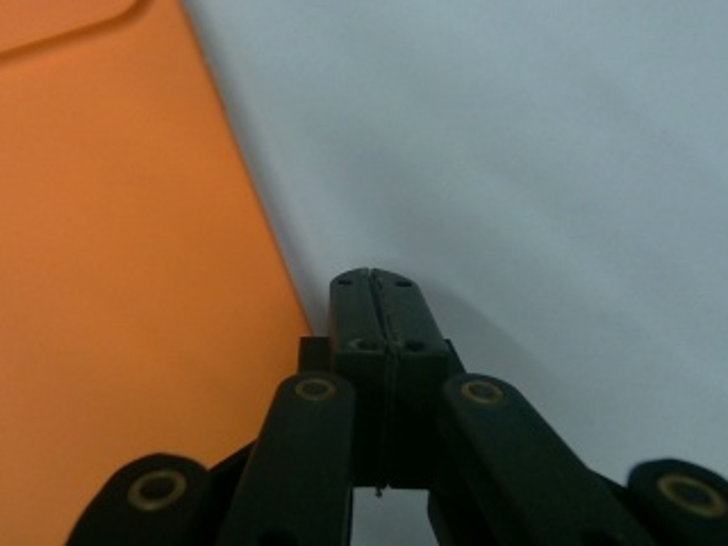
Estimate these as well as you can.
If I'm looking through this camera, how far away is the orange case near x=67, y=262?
Approx. 3.8 inches
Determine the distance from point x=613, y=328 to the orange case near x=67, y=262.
Approx. 4.9 inches
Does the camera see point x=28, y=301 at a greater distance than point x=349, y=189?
No
